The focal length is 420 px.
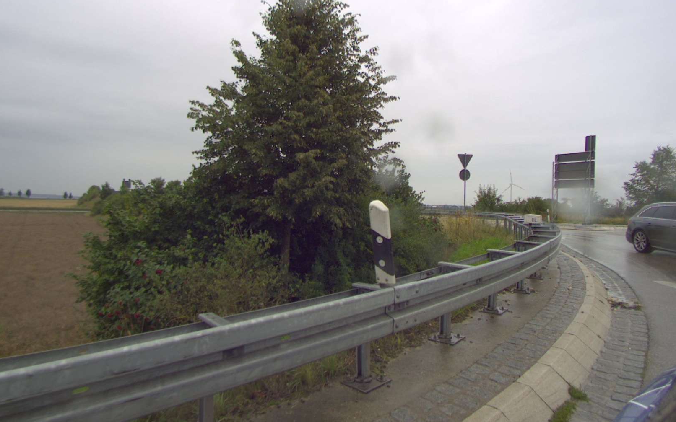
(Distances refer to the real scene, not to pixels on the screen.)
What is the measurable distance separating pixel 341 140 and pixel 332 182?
2.94 feet

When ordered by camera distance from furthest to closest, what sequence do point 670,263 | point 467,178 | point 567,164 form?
1. point 567,164
2. point 467,178
3. point 670,263

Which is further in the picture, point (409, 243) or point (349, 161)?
point (409, 243)

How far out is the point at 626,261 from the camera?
1004cm

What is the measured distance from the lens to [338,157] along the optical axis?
8.10m

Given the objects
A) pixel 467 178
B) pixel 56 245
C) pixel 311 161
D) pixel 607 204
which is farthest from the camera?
pixel 56 245

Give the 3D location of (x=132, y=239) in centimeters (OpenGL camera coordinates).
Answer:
(-452, -60, -887)

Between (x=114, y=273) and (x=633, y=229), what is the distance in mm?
14173

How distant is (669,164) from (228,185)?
136 ft

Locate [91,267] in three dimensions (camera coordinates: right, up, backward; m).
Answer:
(-5.92, -1.32, -9.65)

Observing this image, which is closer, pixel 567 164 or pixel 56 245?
pixel 567 164

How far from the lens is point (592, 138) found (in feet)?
85.5

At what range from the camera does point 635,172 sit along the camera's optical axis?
124 feet

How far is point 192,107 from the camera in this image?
8.34 metres

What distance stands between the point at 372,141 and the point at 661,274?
19.4 ft

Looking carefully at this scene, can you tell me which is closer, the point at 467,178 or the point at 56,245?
the point at 467,178

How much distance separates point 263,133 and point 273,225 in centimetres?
189

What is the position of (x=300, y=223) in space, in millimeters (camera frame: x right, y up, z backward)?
(-882, -278, -9771)

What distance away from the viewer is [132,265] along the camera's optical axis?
932cm

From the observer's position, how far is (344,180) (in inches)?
324

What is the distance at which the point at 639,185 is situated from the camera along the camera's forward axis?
3780 centimetres

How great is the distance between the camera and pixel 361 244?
415 inches

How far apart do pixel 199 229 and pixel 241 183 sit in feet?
4.64
